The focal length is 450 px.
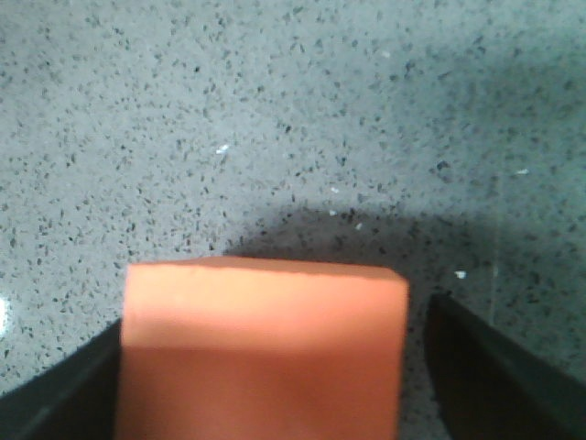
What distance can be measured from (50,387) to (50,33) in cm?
16.0

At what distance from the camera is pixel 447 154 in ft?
0.486

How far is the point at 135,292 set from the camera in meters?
0.093

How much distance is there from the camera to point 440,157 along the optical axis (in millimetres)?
148

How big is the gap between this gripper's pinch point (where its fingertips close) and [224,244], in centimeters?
5.5

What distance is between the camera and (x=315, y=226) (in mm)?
155

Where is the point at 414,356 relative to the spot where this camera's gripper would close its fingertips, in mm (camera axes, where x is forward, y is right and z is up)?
(27, 36, -14)

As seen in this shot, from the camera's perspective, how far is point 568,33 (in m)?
0.144

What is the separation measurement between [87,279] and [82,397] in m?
0.104

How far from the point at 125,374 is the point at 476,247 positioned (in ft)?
0.353

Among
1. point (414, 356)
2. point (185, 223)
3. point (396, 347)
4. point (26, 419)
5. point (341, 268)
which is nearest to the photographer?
point (26, 419)

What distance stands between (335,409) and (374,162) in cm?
8.8

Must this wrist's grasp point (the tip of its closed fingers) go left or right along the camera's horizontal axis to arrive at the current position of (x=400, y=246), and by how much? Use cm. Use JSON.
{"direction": "right", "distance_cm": 3.3}

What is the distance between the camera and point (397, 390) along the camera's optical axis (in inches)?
3.41

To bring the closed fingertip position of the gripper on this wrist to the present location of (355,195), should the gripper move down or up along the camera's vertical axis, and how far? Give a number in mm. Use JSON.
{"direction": "up", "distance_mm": 37}

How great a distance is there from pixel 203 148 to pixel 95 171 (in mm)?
44

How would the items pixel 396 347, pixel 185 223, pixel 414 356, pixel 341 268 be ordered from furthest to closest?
pixel 185 223
pixel 414 356
pixel 341 268
pixel 396 347

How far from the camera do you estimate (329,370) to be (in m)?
0.086

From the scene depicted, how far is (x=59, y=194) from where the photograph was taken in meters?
0.177

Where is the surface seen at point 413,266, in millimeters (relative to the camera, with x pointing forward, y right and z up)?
(146, 40, -18)

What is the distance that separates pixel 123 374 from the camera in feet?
0.299

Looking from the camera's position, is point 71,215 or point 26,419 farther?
point 71,215

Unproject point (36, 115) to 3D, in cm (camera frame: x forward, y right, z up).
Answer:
(18.3, -10.2, 3.7)

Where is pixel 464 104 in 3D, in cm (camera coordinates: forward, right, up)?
(14.9, 5.7, 3.4)

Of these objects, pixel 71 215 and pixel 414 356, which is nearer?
pixel 414 356

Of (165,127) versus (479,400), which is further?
(165,127)

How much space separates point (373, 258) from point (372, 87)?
59 millimetres
